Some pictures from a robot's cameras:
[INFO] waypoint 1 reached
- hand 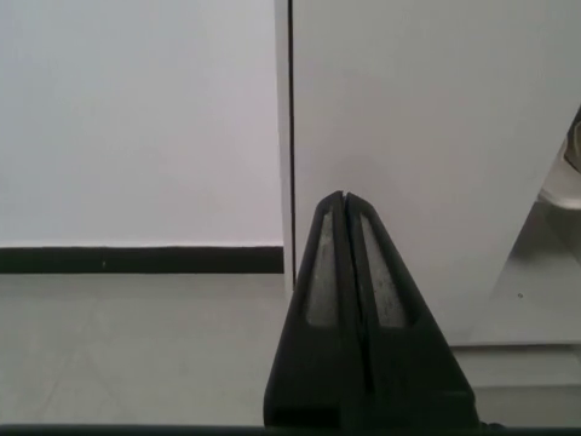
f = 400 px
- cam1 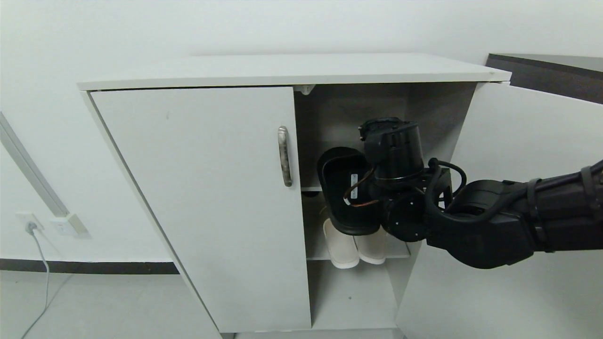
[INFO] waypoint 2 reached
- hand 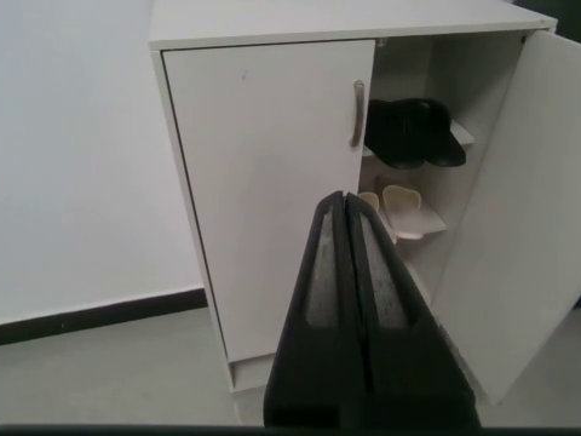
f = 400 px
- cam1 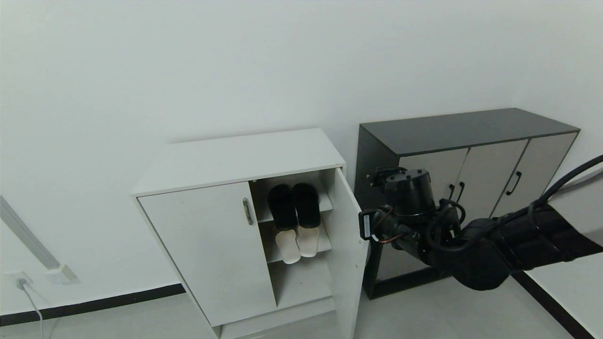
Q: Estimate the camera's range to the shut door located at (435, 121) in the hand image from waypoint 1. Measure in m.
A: approx. 0.333 meters
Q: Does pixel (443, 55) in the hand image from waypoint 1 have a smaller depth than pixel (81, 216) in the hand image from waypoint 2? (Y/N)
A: Y
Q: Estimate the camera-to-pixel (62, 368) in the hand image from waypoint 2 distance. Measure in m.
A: approx. 0.973 meters
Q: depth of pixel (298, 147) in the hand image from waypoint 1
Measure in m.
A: approx. 0.345 meters
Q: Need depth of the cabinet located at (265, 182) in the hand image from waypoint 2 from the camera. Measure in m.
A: approx. 0.556 meters
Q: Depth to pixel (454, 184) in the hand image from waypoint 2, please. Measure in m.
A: approx. 0.768 meters
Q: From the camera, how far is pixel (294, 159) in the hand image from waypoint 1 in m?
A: approx. 0.351 meters
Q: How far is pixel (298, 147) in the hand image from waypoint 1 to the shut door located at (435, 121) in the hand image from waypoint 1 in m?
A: approx. 0.119 meters
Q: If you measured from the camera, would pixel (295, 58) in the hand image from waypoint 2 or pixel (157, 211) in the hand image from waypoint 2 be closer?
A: pixel (295, 58) in the hand image from waypoint 2
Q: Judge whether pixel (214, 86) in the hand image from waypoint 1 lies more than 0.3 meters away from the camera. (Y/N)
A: Y
